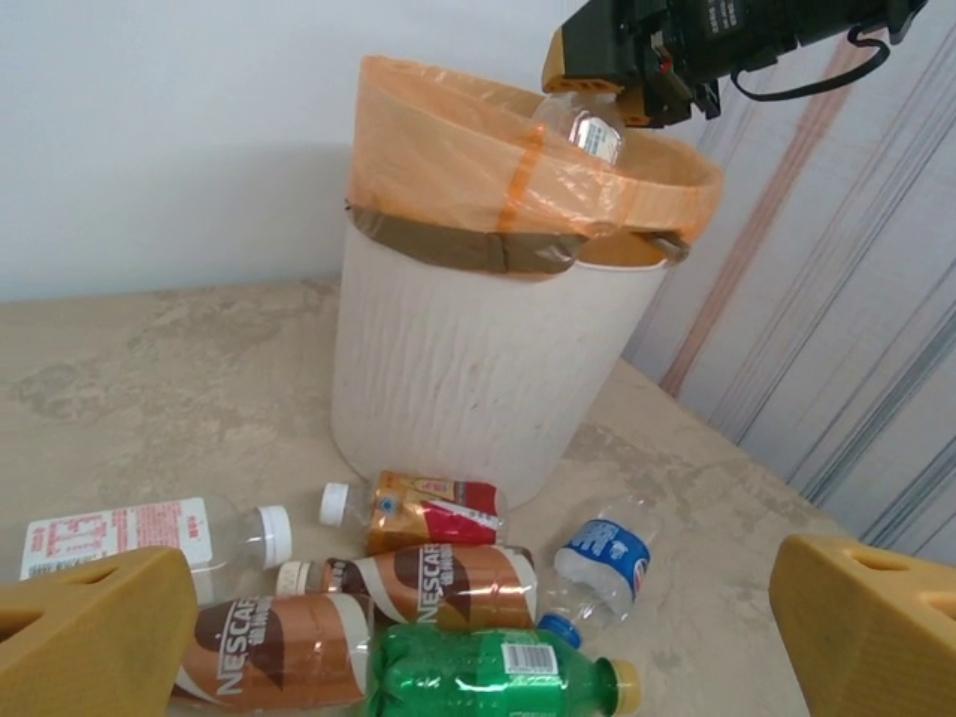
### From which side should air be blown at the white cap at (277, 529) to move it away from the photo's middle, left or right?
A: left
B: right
B

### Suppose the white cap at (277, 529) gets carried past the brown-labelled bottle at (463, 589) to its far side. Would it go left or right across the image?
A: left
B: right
B

